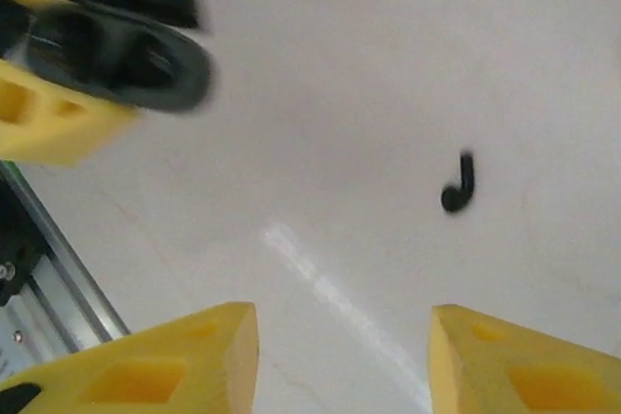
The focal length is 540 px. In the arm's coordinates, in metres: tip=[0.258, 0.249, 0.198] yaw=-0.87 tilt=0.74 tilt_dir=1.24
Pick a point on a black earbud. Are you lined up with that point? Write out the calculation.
Black earbud: at (455, 196)
Where the gripper would land if lowered straight down: (507, 257)
Gap right in the picture ≈ -0.024 m
Gap up in the picture ≈ 0.029 m
Picture right, in the arm's axes = (cos(yaw), sin(yaw)) = (cos(-0.87), sin(-0.87)) = (0.645, -0.764)
Picture up, in the arm's axes = (-sin(yaw), cos(yaw)) = (0.764, 0.645)
Move = gap right × picture right + gap up × picture up = -0.024 × (0.645, -0.764) + 0.029 × (0.764, 0.645) = (0.007, 0.037) m
New position = tip + move = (0.258, 0.249) + (0.007, 0.037) = (0.265, 0.286) m
Distance to move = √(0.007² + 0.037²) = 0.038 m
Lined up (within 0.02 m)? 0.038 ≥ 0.02, so no
